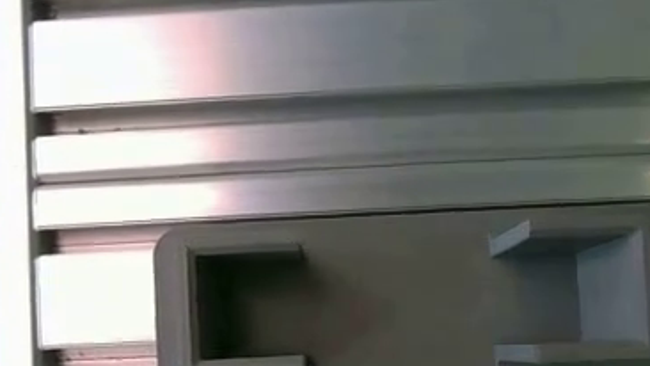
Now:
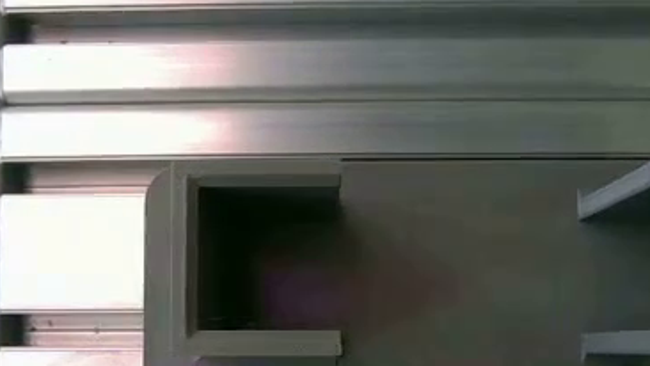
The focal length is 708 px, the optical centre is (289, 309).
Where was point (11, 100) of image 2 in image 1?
[43, 180]
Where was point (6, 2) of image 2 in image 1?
[35, 103]
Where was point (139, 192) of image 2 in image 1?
[148, 247]
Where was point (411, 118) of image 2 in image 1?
[358, 182]
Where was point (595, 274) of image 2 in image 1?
[505, 299]
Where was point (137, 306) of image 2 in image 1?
[151, 339]
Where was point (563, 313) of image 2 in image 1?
[481, 330]
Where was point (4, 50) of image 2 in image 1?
[36, 141]
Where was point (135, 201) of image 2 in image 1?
[146, 255]
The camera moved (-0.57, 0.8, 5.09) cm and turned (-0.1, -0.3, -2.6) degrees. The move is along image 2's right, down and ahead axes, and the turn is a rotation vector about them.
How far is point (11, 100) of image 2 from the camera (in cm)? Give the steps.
Same point in image 1: (43, 180)
Lens distortion: small
Corrected for the turn = (43, 180) rotated by (0.1, 0.3, 2.6) degrees = (53, 168)
Parallax in y = 168 − 100 = 68 px
Pixels from centre = 168 − 309 = -141 px
Depth = (focal length × move down − pixels from centre × move ahead) / parallax = (708 × 0.8 − (-141) × 5.09) / 68 = (566.4 − (-717.69)) / 68 = 1284.09 / 68 = 18.9 cm
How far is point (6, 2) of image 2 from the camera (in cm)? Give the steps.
Same point in image 1: (35, 103)
Lens distortion: small
Corrected for the turn = (35, 103) rotated by (0.1, 0.3, 2.6) degrees = (49, 91)
Parallax in y = 91 − 2 = 89 px
Pixels from centre = 91 − 309 = -218 px
Depth = (focal length × move down − pixels from centre × move ahead) / parallax = (708 × 0.8 − (-218) × 5.09) / 89 = (566.4 − (-1109.62)) / 89 = 1676.02 / 89 = 18.8 cm
